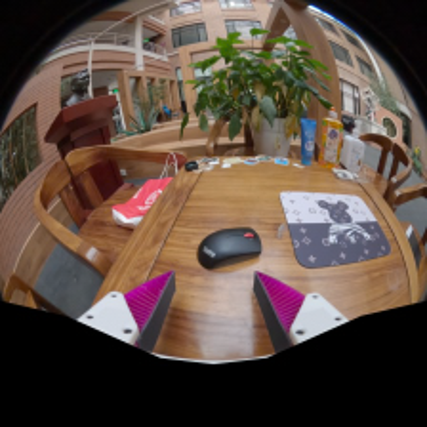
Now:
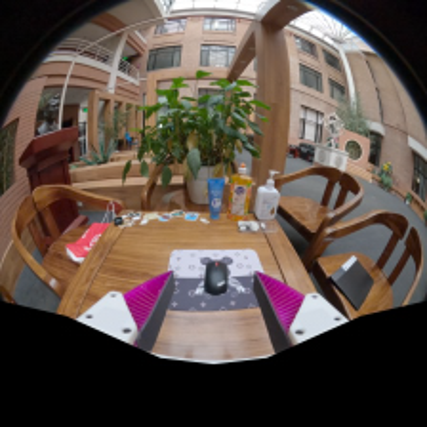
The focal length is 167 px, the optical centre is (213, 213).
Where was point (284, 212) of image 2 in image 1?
hidden
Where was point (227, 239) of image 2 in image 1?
[331, 184]
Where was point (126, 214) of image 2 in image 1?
[199, 159]
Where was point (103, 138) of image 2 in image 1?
[140, 112]
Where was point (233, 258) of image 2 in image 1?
[346, 203]
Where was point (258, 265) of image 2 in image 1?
[369, 213]
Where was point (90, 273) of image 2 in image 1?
[160, 230]
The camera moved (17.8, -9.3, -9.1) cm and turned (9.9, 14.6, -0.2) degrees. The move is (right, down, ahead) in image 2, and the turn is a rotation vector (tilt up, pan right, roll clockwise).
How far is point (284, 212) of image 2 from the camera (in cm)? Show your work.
Match in image 1: hidden, so can't triangulate
Depth: about 113.1 cm
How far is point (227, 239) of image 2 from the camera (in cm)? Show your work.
Match in image 1: (331, 184)
Lens distortion: too large to triangulate
Depth: about 54.8 cm
